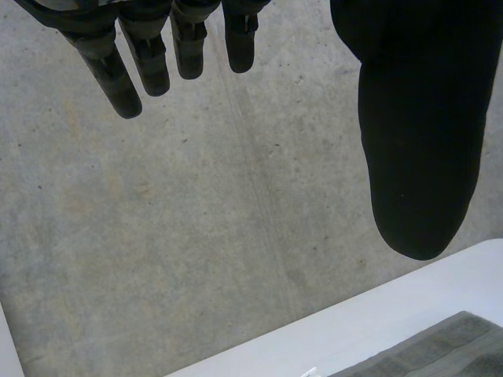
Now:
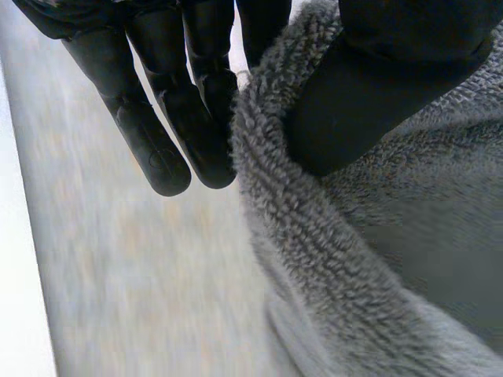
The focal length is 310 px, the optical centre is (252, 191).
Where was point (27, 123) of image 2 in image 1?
out of view
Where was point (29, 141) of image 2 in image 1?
out of view
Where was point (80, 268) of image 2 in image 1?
[27, 243]
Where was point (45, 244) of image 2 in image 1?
out of view
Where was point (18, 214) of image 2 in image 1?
out of view
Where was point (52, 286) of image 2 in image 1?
out of view
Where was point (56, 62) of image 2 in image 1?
out of view
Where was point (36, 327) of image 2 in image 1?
out of view
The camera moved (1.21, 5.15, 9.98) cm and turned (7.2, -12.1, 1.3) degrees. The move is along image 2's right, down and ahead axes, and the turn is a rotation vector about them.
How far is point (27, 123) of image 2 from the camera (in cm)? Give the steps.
Same point in image 1: out of view, so can't triangulate
Depth ≈ 63.1 cm
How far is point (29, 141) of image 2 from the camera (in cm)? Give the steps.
Same point in image 1: out of view, so can't triangulate
Depth ≈ 62.5 cm
